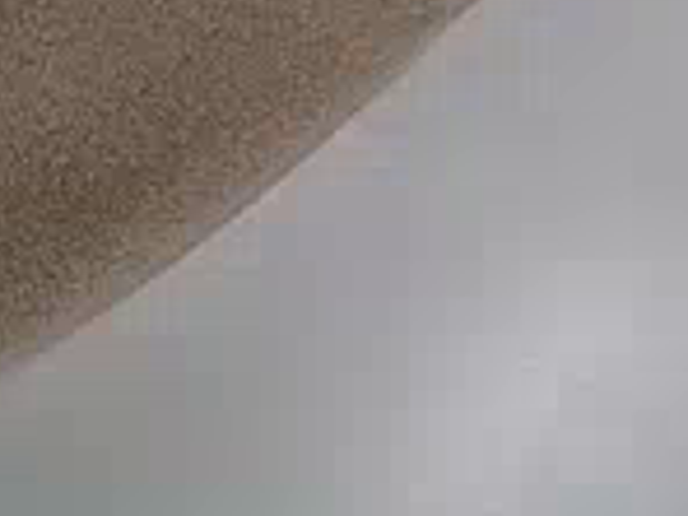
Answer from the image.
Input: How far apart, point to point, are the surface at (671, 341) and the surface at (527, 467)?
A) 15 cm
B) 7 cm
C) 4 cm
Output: B)
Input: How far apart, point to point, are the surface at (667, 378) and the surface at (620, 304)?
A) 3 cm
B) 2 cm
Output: A)
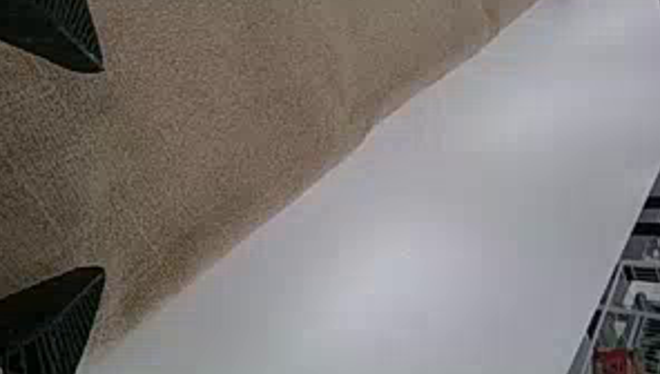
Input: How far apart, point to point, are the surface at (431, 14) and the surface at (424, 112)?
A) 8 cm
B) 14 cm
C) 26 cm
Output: A)
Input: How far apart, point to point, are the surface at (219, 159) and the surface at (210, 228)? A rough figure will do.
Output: 4 cm.
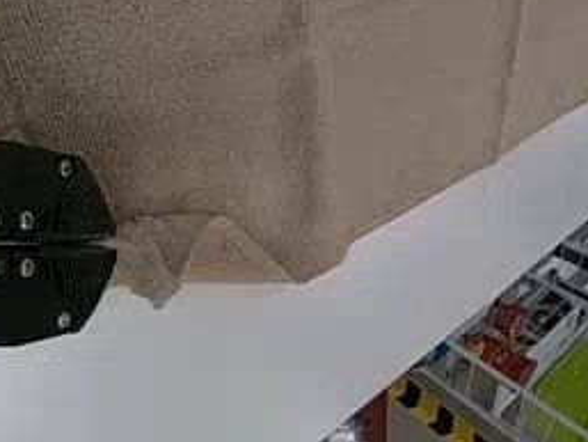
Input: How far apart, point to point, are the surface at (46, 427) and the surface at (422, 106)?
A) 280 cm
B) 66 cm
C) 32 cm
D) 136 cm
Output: C)
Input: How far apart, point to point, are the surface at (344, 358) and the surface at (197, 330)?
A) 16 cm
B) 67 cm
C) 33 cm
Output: A)
